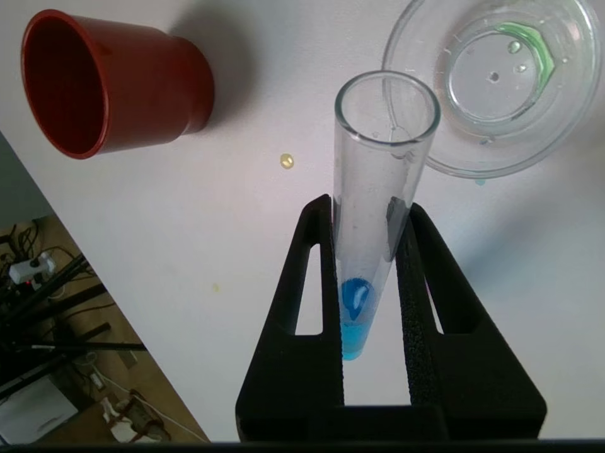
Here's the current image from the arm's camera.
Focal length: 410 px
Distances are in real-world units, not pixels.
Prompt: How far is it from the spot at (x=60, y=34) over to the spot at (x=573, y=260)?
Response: 12.8 inches

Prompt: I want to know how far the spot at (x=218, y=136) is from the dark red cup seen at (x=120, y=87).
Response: 3.5 inches

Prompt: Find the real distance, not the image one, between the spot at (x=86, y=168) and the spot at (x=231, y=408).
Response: 10.9 inches

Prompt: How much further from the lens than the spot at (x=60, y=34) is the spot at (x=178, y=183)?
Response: 3.7 inches

